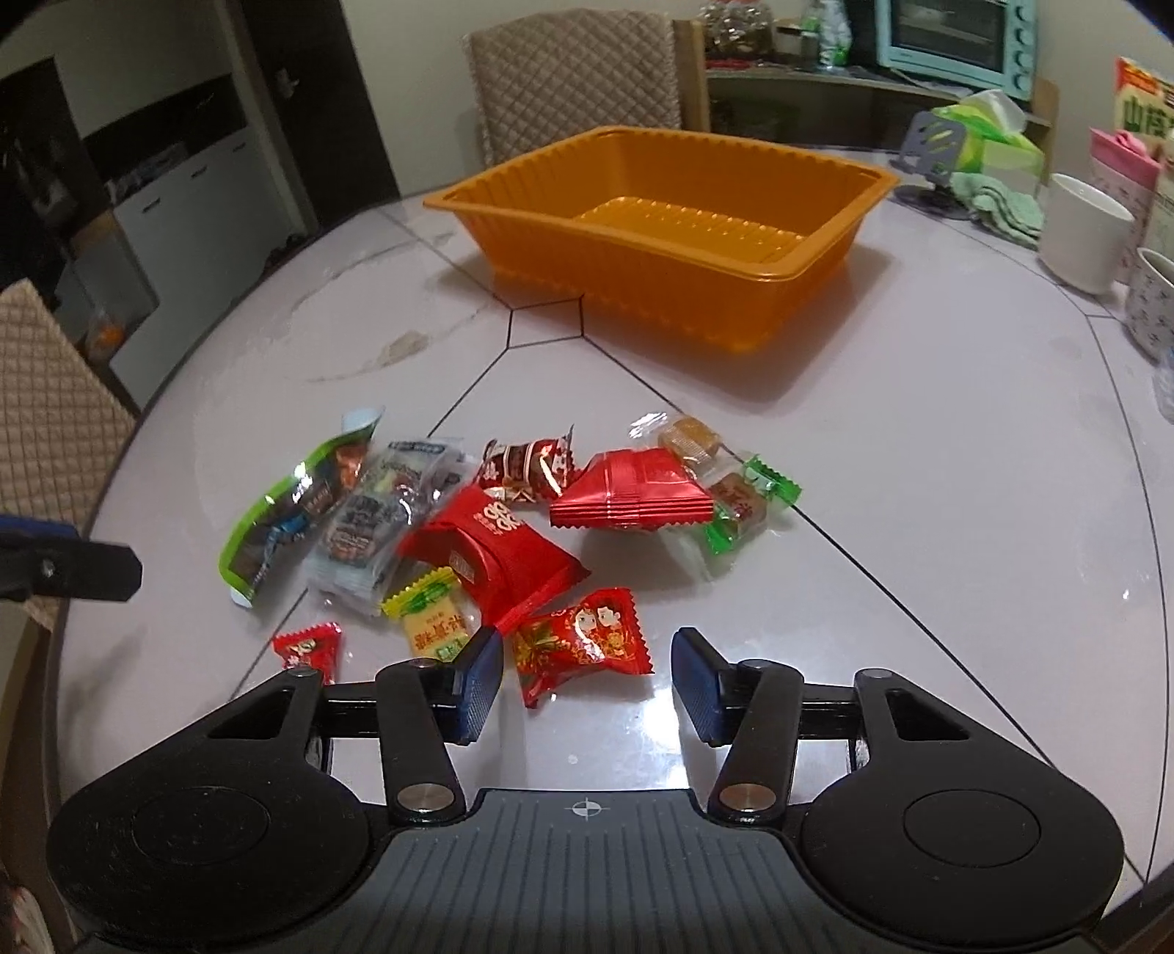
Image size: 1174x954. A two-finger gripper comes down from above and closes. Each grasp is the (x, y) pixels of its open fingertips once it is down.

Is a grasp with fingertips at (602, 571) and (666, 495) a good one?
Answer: No

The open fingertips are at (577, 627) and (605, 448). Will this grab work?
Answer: Yes

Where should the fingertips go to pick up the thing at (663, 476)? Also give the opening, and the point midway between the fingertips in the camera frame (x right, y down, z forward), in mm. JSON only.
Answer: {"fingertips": [[573, 617], [686, 459]], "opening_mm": 80, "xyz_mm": [17, 9, 201]}

